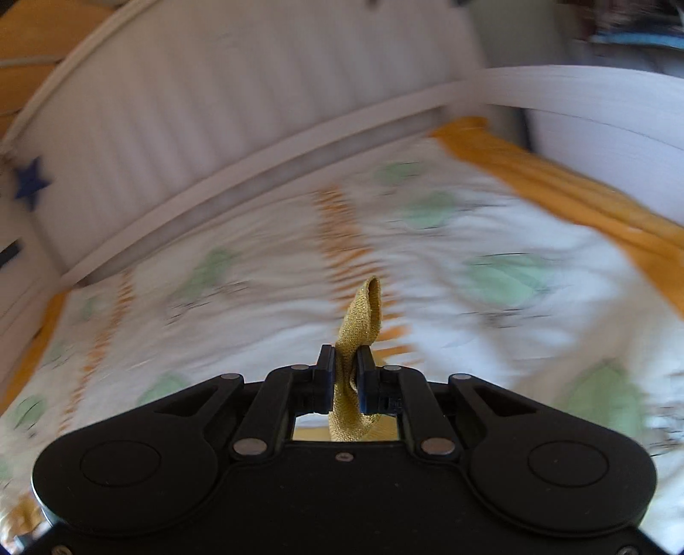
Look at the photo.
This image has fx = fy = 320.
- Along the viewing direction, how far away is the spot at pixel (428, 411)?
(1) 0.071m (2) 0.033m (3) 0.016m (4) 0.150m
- 1
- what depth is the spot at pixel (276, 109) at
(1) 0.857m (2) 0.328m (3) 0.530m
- 1
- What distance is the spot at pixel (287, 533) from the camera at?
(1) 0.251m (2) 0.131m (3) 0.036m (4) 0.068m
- 3
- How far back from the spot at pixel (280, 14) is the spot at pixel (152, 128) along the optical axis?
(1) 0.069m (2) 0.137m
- 2
